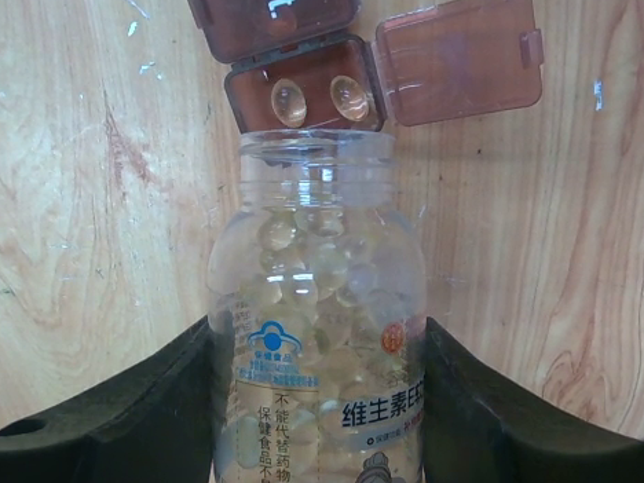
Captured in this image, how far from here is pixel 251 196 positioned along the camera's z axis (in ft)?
0.375

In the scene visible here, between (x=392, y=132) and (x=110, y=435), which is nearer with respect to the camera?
(x=110, y=435)

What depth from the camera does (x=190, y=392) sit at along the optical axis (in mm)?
110

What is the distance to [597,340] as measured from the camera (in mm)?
204

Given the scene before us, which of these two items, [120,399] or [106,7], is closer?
[120,399]

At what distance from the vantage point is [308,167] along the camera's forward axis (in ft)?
0.352

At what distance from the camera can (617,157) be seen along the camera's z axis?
6.90 inches

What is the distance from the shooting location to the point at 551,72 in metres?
0.164

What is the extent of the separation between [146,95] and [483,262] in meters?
0.124

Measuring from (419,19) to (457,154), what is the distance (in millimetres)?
53

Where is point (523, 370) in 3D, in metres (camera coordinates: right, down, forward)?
(0.080, 0.052, 0.208)

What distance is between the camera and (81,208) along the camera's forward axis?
174mm

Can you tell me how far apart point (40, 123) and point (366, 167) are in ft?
0.359

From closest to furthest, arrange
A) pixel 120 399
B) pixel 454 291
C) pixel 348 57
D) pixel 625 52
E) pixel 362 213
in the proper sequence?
pixel 120 399, pixel 362 213, pixel 348 57, pixel 625 52, pixel 454 291

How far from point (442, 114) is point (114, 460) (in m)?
0.108

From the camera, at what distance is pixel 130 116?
0.538 feet

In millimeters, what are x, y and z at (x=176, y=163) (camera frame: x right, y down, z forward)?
(-45, -24, 170)

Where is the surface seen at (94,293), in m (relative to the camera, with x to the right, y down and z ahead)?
(-0.078, 0.018, 0.186)

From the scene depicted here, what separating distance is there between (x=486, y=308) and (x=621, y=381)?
0.072m

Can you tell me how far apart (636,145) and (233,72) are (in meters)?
0.133

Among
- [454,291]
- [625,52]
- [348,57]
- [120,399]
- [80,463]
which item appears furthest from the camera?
[454,291]

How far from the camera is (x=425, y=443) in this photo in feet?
0.393

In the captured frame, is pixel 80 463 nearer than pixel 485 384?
Yes
